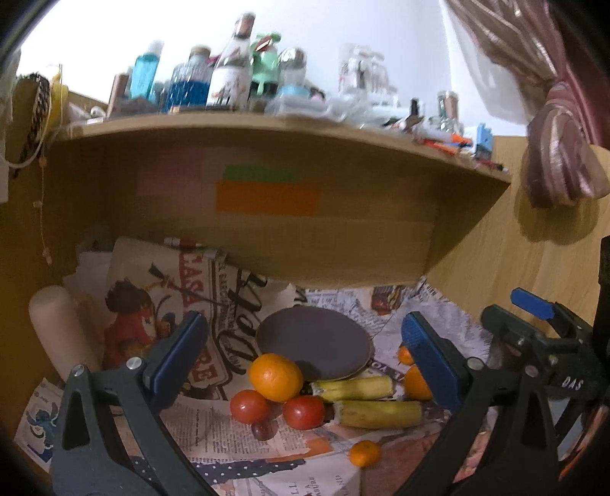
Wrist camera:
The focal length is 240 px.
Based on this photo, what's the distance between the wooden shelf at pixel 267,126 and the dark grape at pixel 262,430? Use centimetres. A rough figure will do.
Roughly 33 centimetres.
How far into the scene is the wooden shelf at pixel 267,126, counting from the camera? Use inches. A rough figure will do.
The wooden shelf at pixel 267,126 sits about 8 inches away.
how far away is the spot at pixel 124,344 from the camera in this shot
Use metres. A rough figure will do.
Roughly 0.28 metres.
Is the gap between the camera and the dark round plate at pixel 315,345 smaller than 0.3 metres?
No.
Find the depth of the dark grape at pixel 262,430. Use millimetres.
It's 203 millimetres away.
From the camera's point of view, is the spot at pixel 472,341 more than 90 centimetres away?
No.
